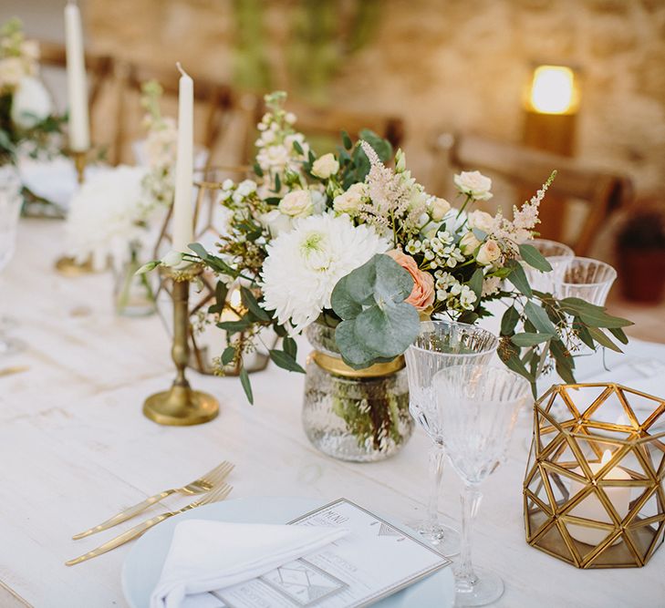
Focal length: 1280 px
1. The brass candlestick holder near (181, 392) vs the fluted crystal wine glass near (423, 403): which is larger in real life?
The fluted crystal wine glass
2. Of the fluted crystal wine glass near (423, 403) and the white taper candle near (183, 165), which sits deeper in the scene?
The white taper candle
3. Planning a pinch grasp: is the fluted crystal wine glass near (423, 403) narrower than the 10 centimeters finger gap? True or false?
True
